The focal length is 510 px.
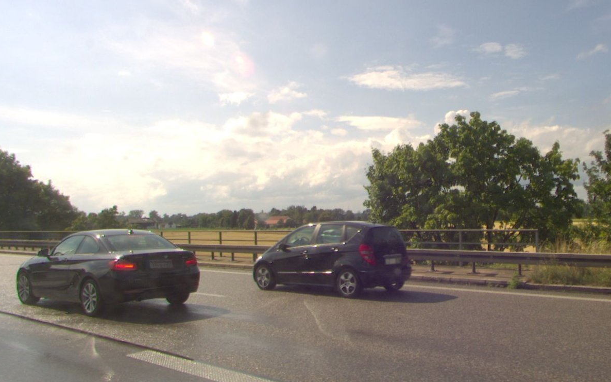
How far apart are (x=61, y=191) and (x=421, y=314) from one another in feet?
182

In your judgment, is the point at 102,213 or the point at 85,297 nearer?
the point at 85,297

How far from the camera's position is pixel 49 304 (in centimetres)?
1048

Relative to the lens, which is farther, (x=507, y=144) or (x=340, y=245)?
(x=507, y=144)

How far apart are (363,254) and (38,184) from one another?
5332cm

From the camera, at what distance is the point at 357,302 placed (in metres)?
9.66

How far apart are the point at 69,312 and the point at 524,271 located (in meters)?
10.8

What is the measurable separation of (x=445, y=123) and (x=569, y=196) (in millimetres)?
6683

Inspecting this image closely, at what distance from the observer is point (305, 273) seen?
438 inches

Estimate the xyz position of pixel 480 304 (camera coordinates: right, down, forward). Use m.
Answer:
(3.24, 2.02, 8.95)

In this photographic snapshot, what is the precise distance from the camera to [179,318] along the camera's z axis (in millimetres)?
8606

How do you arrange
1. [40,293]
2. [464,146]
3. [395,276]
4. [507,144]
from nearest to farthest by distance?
[395,276]
[40,293]
[464,146]
[507,144]

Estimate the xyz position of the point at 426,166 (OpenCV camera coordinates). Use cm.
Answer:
(521, -103, 2116)

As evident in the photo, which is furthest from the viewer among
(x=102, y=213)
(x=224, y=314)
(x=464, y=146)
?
(x=102, y=213)

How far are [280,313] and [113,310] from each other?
2762 mm

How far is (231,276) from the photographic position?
15829 mm

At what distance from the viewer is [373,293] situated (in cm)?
983

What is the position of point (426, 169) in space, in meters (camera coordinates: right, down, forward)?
(5.28, -0.90, 21.50)

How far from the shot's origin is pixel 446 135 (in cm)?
2309

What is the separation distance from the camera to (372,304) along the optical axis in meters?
9.45

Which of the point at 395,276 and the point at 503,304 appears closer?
the point at 503,304

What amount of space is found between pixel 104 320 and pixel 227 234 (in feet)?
46.3

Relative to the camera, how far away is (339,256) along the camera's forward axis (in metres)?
10.4
